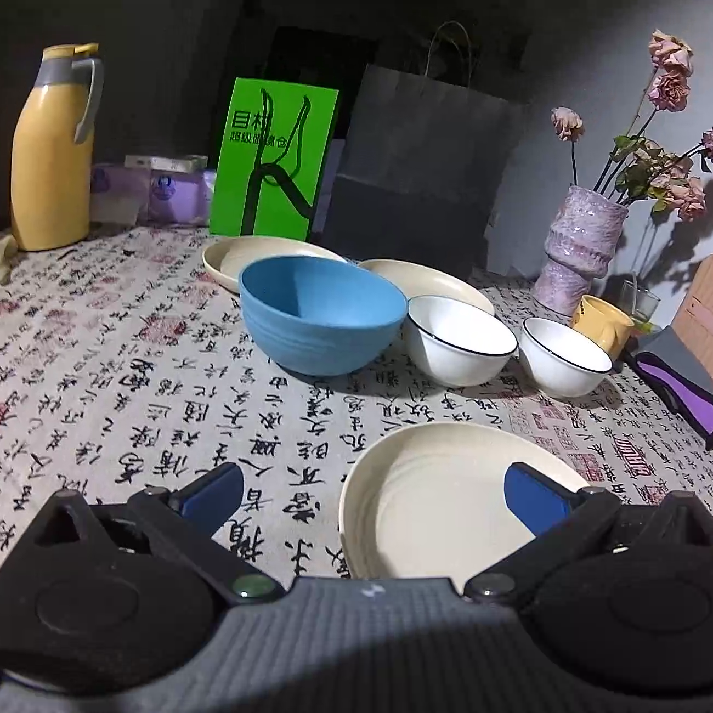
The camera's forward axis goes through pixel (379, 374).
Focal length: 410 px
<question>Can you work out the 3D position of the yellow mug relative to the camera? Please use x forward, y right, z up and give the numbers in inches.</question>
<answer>(21.1, 12.8, 2.6)</answer>
